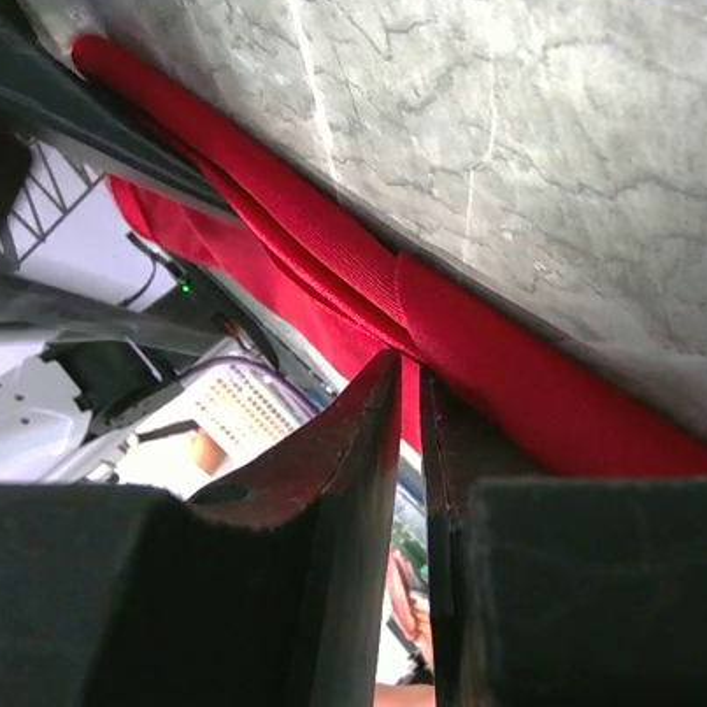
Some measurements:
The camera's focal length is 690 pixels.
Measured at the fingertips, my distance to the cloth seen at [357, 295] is 2.2 cm.
